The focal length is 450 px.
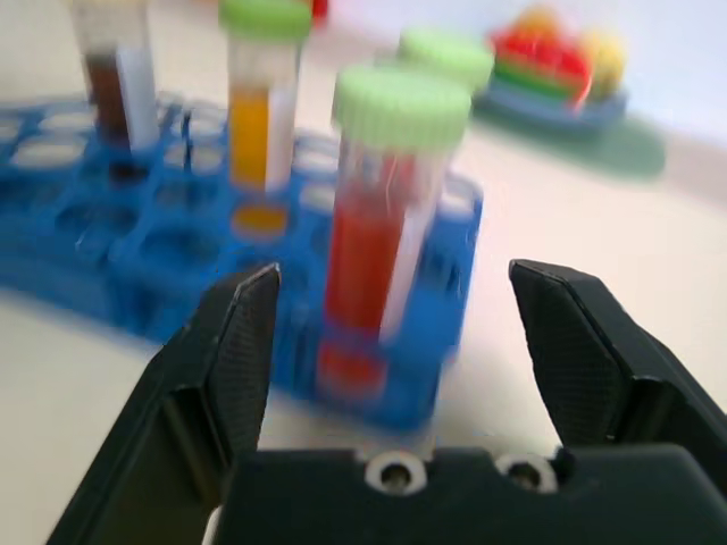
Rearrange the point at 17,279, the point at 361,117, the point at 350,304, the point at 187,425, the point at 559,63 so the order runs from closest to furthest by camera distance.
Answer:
1. the point at 187,425
2. the point at 361,117
3. the point at 350,304
4. the point at 17,279
5. the point at 559,63

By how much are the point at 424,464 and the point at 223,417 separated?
30 millimetres

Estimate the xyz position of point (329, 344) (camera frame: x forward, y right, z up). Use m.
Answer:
(0.145, -0.009, -0.024)

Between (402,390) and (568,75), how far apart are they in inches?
16.09

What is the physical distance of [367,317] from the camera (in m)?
0.136

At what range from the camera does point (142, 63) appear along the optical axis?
189mm

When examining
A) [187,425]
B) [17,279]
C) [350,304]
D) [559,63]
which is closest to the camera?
[187,425]

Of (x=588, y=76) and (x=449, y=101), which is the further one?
(x=588, y=76)

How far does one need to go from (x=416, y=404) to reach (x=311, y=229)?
0.081 m

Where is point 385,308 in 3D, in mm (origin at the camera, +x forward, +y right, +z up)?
(134, 9, -11)

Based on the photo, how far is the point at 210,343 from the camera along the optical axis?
68 mm

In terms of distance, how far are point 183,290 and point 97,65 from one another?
0.111 meters

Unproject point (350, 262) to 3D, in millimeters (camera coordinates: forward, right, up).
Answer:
(125, -2, 2)

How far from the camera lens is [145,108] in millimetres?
202

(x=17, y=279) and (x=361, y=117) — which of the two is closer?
(x=361, y=117)

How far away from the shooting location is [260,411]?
0.086 m

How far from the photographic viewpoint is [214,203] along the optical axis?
19.0 cm

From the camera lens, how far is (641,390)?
0.063m

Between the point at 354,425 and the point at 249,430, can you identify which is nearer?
the point at 249,430

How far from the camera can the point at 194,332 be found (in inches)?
2.77

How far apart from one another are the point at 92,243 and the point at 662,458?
17.4 centimetres

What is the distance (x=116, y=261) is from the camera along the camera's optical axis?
0.499 ft

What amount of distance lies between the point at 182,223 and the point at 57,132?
10.4 cm
